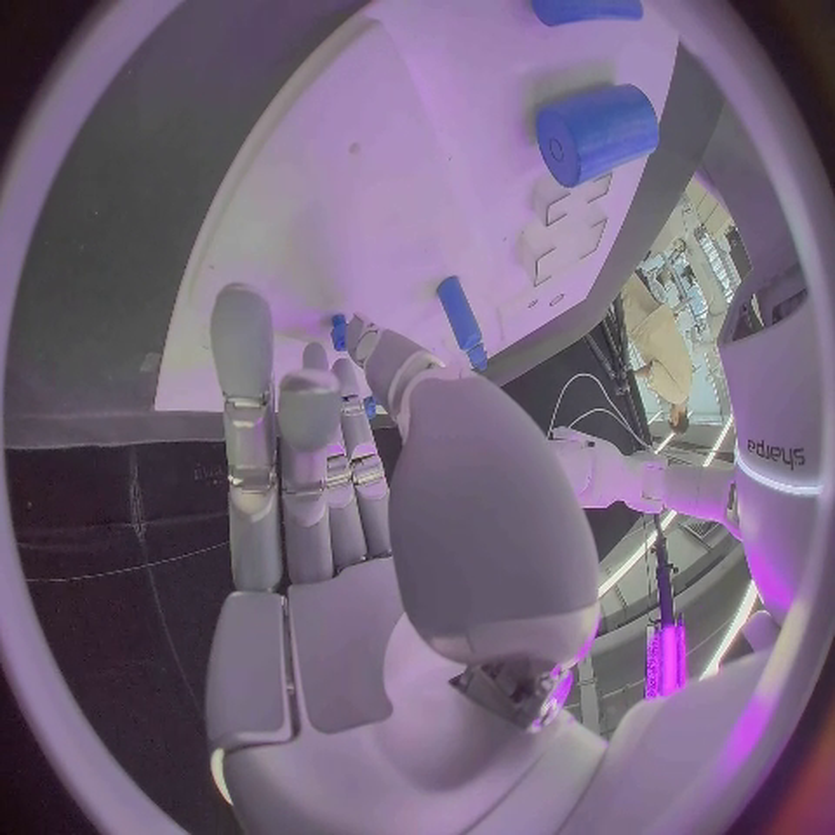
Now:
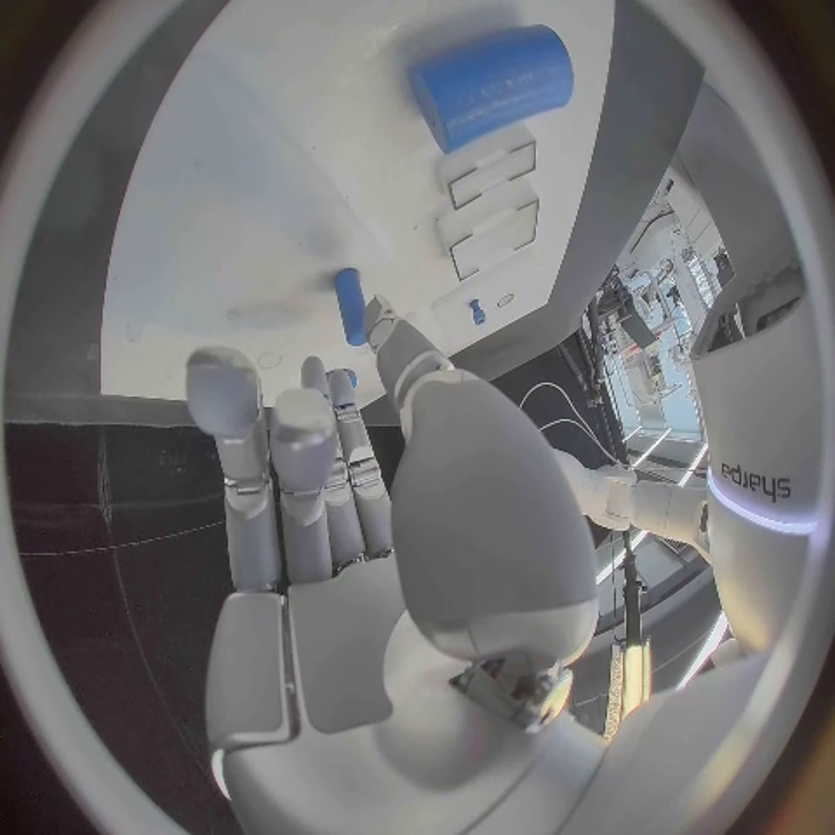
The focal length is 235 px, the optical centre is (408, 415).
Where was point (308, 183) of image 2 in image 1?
[438, 192]
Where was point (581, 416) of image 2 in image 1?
[614, 404]
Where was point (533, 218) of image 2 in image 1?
[599, 233]
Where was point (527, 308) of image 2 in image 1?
[570, 305]
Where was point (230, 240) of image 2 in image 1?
[349, 239]
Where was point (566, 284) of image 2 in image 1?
[603, 280]
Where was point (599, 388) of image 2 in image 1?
[625, 376]
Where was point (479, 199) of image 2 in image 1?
[564, 218]
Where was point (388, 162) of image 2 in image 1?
[504, 182]
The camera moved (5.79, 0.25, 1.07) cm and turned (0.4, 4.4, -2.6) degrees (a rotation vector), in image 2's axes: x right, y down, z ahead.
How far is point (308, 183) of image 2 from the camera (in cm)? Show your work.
Same point in image 1: (438, 192)
Lens distortion: too large to triangulate
Depth by eye ≈ 8.4 cm
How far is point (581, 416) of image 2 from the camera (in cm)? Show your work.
Same point in image 1: (614, 404)
Lens distortion: too large to triangulate
Depth by eye ≈ 67.5 cm
